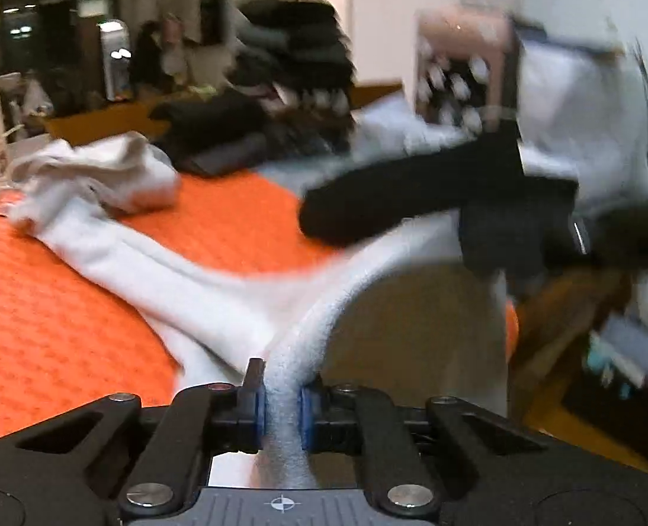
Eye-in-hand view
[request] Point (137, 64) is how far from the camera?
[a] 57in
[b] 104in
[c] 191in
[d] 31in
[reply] c
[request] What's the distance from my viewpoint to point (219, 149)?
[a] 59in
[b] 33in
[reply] b
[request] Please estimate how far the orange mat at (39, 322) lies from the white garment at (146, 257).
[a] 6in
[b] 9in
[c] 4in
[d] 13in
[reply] a
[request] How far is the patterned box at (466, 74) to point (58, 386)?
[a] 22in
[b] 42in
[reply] b
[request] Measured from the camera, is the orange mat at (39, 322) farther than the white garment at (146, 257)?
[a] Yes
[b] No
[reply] b
